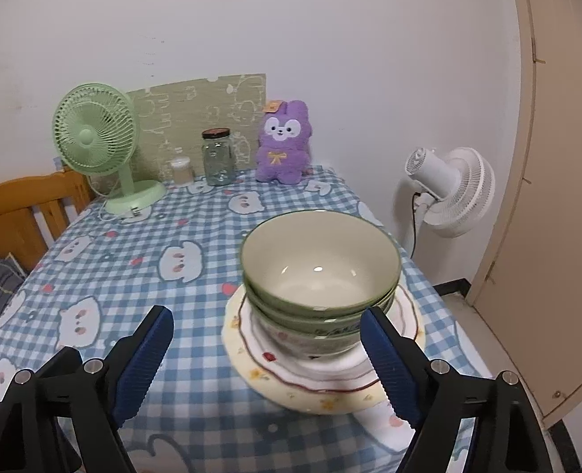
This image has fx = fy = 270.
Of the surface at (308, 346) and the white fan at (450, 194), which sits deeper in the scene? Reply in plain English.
My answer is the white fan at (450, 194).

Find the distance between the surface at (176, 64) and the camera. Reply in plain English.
About 0.567 metres.

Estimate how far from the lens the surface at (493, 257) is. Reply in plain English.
The camera is 1.056 metres from the surface at (493, 257).

